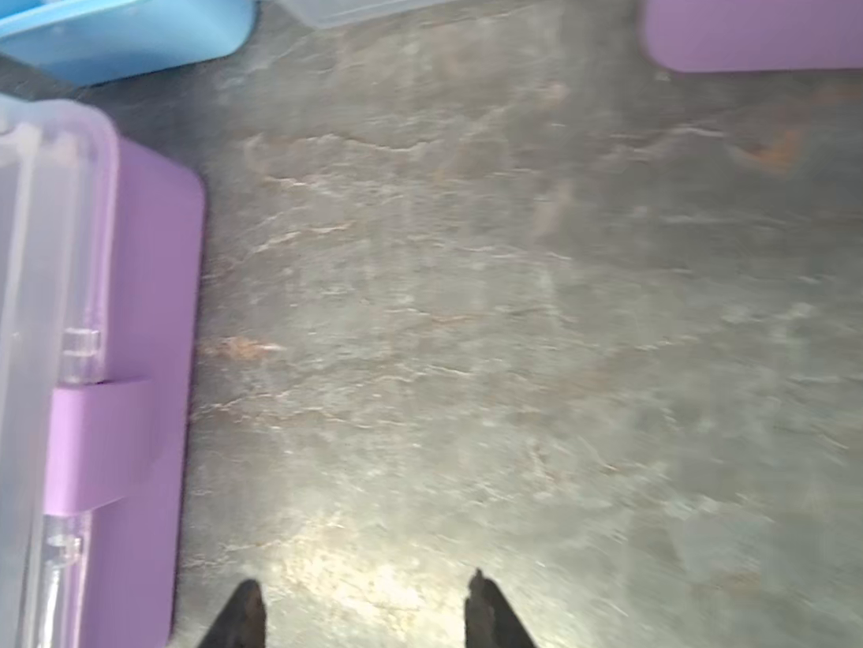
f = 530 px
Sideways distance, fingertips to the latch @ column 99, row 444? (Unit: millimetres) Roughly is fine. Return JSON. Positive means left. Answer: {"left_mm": 106}
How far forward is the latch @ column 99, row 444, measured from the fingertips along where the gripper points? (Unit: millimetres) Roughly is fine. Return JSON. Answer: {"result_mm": 107}
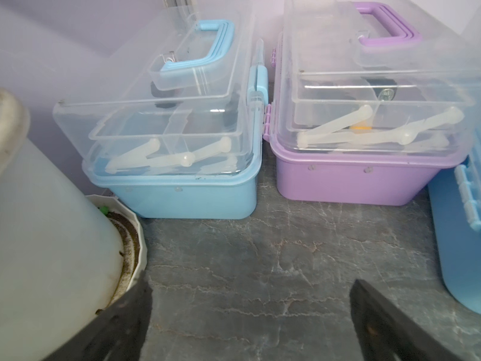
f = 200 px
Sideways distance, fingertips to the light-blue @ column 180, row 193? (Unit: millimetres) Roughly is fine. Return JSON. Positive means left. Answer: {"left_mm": 60}
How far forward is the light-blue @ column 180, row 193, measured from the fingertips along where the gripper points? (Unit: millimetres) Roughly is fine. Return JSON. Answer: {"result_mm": 97}
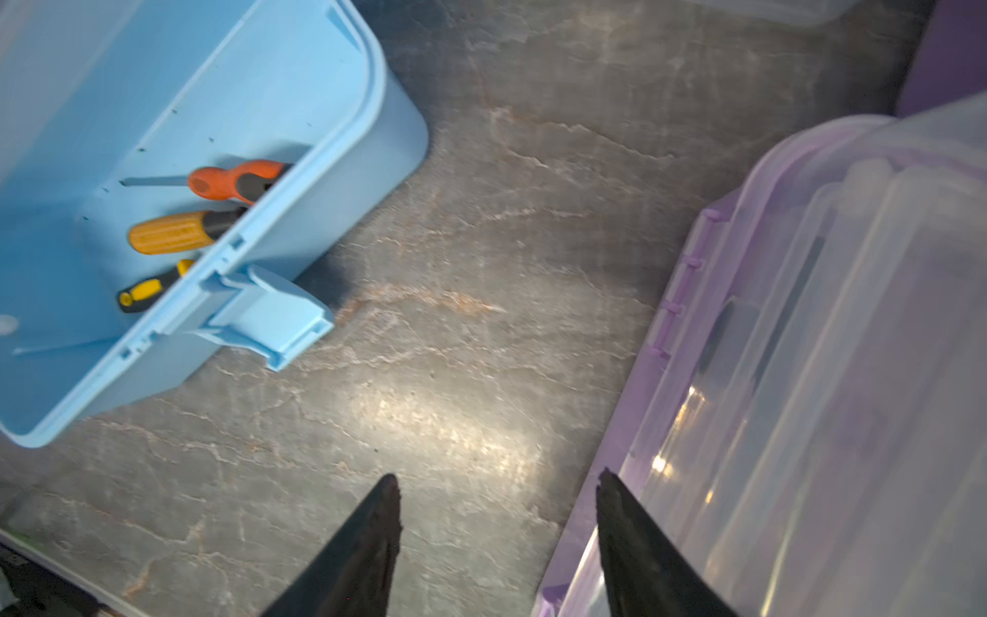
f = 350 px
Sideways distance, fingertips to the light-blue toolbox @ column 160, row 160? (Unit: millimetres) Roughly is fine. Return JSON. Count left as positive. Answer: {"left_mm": 226}
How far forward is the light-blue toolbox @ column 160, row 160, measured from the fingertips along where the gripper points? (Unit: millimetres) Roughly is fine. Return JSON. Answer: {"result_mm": 182}
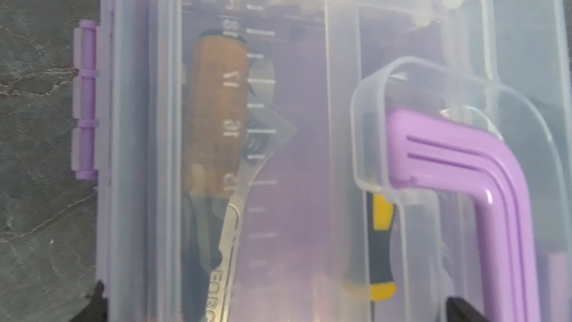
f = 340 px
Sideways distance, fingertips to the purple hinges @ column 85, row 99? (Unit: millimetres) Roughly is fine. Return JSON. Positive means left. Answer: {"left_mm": 57}
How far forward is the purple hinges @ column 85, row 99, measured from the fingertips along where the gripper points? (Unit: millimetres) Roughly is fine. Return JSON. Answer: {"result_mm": 36}
